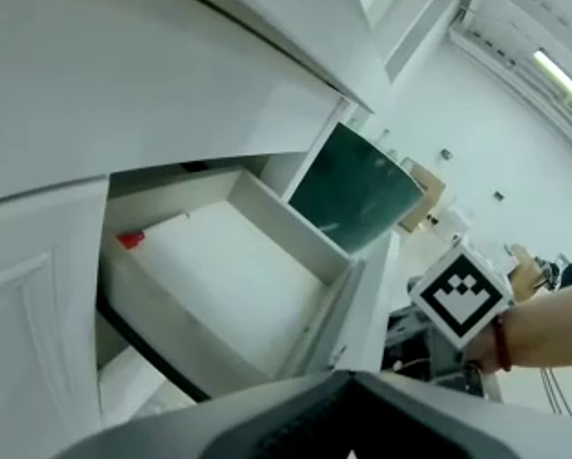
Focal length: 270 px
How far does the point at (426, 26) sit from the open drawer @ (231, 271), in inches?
about 121.0 in
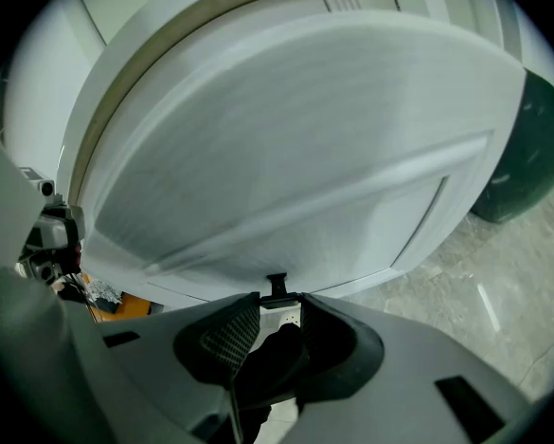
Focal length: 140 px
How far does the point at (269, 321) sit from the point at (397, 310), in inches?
about 20.0 in
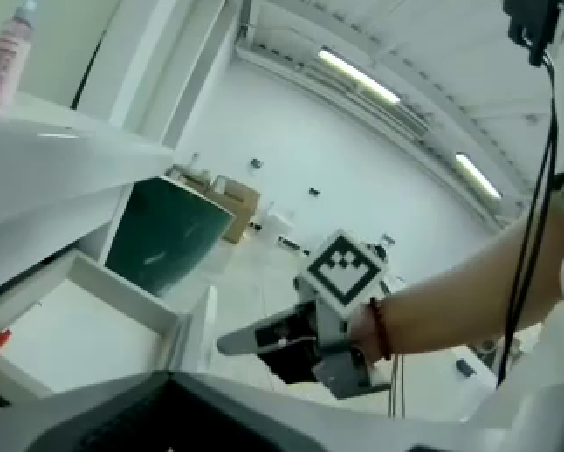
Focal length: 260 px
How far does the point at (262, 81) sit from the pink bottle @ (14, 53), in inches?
about 158.4 in
